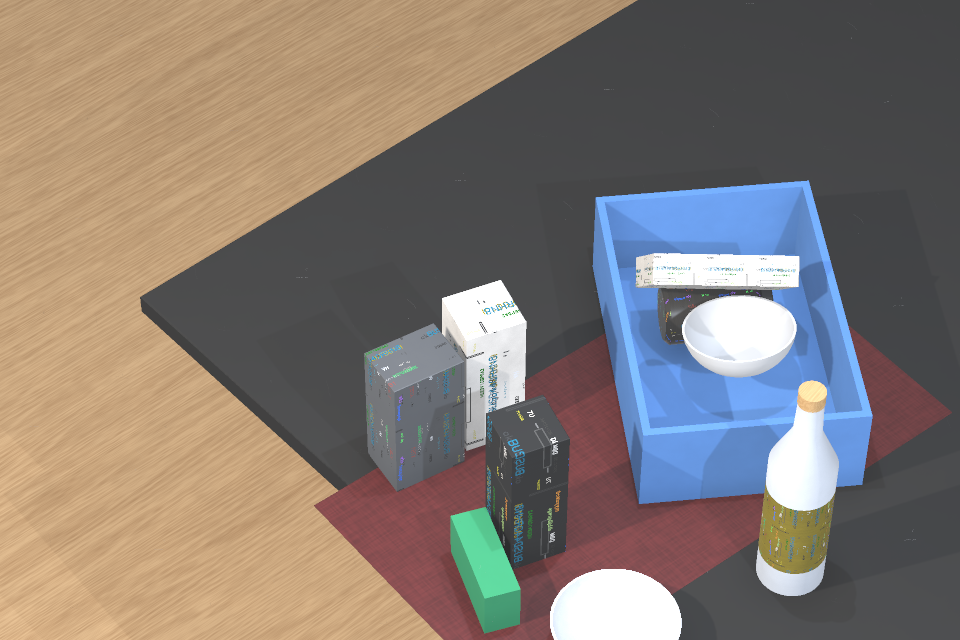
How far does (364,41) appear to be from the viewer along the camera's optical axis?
16.047 ft

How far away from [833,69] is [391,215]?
63.8 cm

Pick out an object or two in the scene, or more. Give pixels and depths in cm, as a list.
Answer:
- box [415,407]: 328.3 cm
- bowl [739,334]: 347.1 cm

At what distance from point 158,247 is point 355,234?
38.25 inches

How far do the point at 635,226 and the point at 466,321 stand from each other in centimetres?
35.5

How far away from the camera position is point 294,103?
4.787 m

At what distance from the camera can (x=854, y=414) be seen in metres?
3.295

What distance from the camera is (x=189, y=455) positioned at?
427.5 cm

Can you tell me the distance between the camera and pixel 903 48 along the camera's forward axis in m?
3.894

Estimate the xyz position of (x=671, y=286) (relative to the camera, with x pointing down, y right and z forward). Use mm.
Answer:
(-39, 223, 3421)

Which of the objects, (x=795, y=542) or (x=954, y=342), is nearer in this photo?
(x=795, y=542)

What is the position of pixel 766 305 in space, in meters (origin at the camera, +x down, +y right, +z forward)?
(-0.017, 0.338, 3.460)

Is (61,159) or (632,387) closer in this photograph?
(632,387)

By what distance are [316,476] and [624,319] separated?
97.2 cm

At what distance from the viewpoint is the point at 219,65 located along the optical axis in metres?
4.850

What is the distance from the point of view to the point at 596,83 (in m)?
3.845

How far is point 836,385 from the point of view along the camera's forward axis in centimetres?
343.5

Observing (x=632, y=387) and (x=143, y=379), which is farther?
(x=143, y=379)
